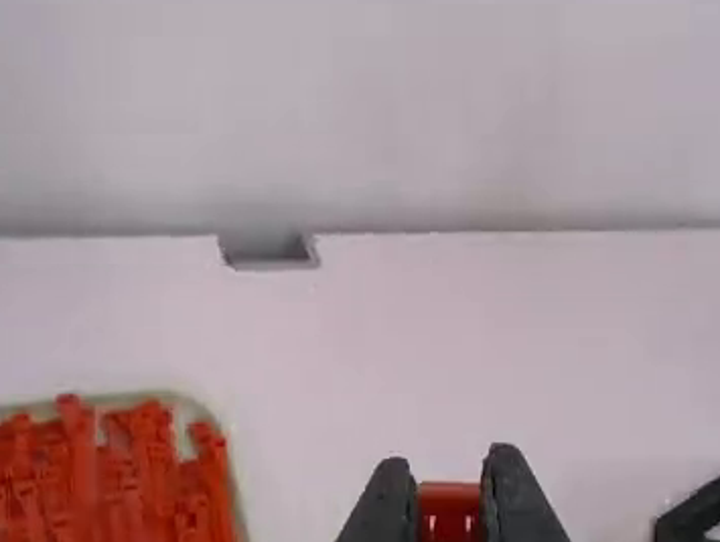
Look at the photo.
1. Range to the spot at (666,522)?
20.1 cm
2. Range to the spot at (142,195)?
51.1 cm
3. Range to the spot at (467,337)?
54.1 cm
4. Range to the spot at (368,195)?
58.1 cm
